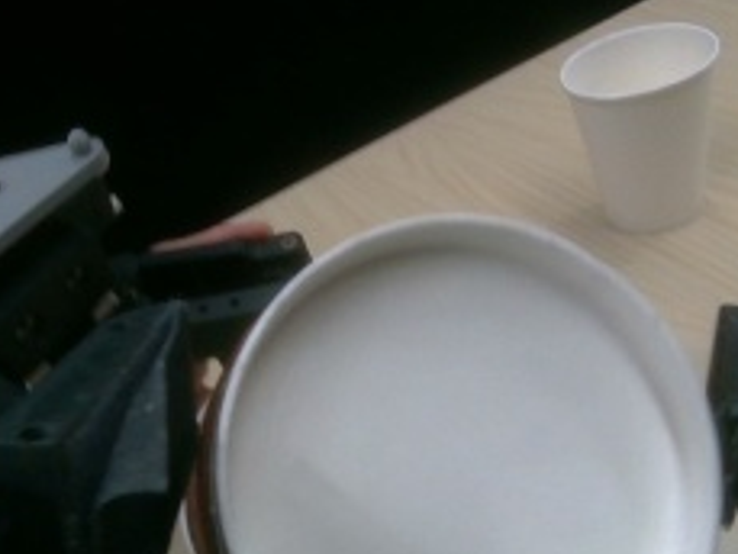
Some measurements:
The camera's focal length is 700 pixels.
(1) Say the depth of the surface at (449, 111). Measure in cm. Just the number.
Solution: 57.6
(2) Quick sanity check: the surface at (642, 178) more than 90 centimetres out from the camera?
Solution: no
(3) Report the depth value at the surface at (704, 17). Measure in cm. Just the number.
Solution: 56.0
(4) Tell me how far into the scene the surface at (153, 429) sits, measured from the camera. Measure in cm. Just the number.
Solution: 7.7
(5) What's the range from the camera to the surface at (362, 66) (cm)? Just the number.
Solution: 73.1
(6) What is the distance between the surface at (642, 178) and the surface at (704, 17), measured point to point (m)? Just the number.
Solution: 0.288
